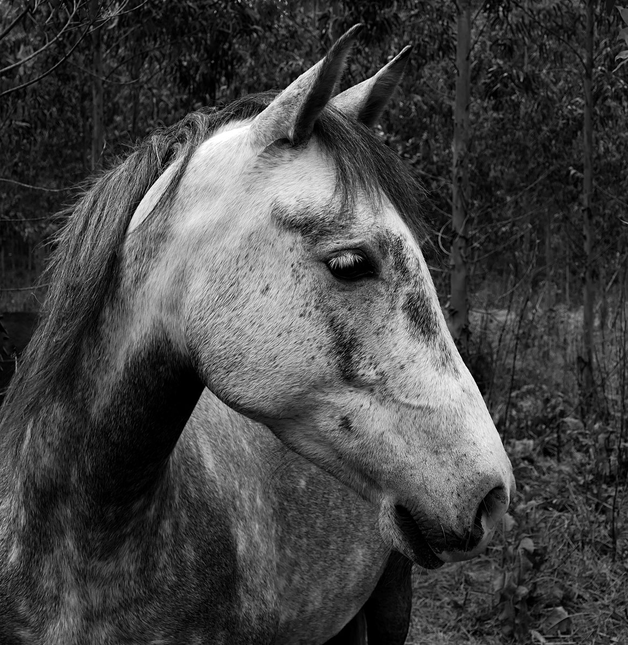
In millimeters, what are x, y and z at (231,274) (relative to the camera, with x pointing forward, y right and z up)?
(1529, -183, 105)

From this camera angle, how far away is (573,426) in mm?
6332

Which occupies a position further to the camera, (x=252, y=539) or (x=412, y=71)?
(x=412, y=71)

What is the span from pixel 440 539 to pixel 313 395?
39cm

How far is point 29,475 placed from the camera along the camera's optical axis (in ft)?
5.70

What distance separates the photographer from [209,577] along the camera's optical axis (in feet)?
5.98

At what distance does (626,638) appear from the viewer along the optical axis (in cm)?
356

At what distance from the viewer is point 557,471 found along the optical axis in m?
5.52

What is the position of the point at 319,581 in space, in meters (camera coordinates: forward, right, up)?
(2.36, 0.02, -0.88)

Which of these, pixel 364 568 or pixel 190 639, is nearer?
pixel 190 639

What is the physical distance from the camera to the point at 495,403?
6848mm

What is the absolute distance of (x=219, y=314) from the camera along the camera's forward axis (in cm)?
152

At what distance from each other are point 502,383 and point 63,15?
6431mm

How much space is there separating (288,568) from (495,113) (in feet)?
41.6

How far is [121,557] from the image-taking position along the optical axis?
173cm

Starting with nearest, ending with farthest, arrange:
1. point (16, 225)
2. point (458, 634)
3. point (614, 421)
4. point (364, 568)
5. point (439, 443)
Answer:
point (439, 443), point (364, 568), point (458, 634), point (614, 421), point (16, 225)

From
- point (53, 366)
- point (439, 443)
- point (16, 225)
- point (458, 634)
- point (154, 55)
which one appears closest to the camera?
point (439, 443)

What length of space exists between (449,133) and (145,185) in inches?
527

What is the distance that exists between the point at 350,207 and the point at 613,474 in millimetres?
4768

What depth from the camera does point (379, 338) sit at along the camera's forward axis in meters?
1.44

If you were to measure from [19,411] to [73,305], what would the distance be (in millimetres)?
333

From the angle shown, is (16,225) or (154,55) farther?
(16,225)

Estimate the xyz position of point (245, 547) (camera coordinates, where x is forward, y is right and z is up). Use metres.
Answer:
(1.97, -0.19, -0.64)
